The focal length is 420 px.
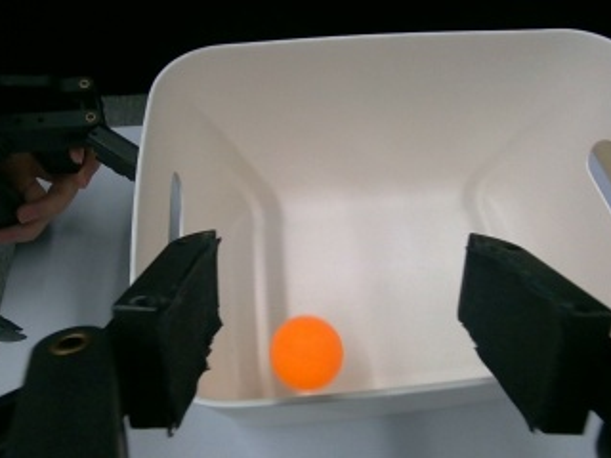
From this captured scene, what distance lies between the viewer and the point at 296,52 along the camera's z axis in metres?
0.23

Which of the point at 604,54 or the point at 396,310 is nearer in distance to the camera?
the point at 604,54

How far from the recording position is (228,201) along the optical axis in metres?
0.31

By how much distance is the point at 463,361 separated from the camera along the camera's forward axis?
285mm

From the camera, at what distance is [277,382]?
274 millimetres

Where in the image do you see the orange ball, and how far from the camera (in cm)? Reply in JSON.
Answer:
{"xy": [306, 352], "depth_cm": 23.4}

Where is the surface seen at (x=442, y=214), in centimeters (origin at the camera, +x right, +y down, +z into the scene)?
(11.2, -1.2, 34.4)

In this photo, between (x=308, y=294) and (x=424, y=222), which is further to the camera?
(x=424, y=222)

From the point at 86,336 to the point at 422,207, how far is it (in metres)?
0.31

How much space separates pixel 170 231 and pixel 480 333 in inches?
6.42

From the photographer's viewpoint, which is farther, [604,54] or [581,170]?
[581,170]

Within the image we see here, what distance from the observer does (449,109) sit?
282mm

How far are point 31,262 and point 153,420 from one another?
0.984ft

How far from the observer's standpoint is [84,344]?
0.214 ft

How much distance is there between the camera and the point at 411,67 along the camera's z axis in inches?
9.80

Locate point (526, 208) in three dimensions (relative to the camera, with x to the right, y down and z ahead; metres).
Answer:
(0.168, -0.015, 0.318)

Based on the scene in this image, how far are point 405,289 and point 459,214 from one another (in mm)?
84

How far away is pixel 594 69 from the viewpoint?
0.25 metres
